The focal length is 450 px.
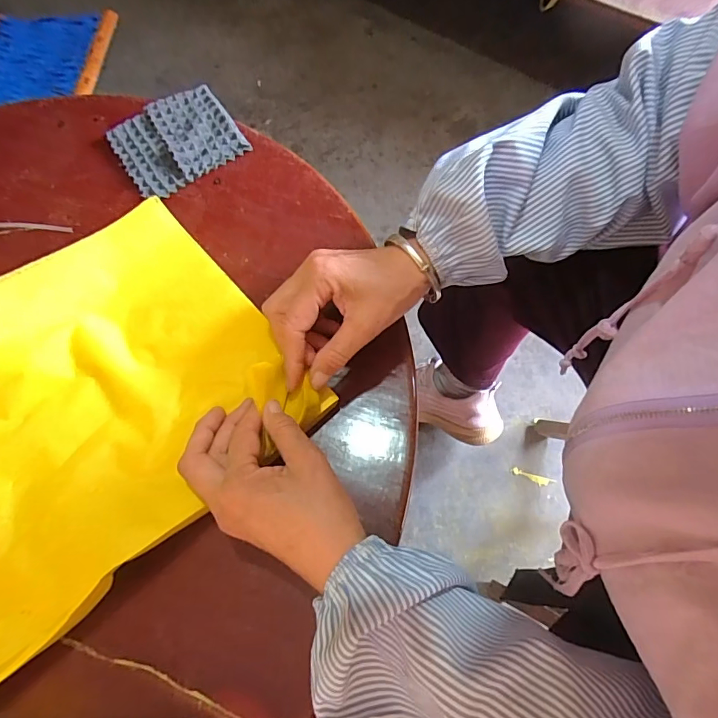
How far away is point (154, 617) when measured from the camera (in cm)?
31.2

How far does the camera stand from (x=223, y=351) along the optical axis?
372 millimetres

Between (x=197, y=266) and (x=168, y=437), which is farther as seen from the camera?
(x=197, y=266)

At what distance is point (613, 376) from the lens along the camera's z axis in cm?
23.7

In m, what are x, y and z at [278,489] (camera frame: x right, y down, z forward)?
(-0.049, 0.080, 0.274)

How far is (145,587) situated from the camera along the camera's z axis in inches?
12.60

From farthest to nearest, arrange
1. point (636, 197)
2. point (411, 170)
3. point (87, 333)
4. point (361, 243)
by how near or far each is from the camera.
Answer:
point (411, 170) > point (361, 243) > point (87, 333) > point (636, 197)

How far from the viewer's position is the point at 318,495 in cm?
27.7

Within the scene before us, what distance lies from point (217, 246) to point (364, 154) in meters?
0.856

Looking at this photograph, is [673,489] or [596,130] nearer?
[673,489]

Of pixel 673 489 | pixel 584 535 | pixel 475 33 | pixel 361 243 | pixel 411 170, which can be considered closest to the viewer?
pixel 673 489

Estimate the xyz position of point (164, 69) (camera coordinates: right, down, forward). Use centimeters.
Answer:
(-55.3, -82.5, 127.6)

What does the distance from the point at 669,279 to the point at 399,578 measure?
216 millimetres

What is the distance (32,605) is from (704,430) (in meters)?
0.396

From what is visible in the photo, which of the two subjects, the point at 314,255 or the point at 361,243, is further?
the point at 361,243

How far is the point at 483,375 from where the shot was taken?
680 mm

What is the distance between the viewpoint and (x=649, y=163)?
1.017 ft

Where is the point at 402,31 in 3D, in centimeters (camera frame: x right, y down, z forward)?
(13.3, -100.8, 137.9)

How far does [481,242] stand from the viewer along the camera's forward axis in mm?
329

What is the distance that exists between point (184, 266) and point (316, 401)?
178 mm

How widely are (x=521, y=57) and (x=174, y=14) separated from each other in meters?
1.095

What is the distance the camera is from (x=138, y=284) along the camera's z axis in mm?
395
